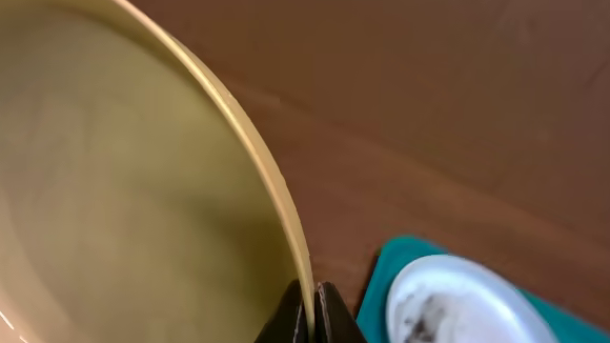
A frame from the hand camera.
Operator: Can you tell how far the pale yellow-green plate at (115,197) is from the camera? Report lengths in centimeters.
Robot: 12.6 centimeters from the camera.
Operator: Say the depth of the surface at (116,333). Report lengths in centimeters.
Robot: It's roughly 13.6 centimeters from the lens.
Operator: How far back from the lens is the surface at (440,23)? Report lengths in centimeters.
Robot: Close to 44.8 centimeters.
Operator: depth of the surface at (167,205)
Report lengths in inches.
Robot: Roughly 4.7 inches from the viewpoint.
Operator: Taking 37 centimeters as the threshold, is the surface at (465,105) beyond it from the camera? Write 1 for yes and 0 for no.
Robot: 1
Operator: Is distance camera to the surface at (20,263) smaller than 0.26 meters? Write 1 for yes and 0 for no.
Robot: 1
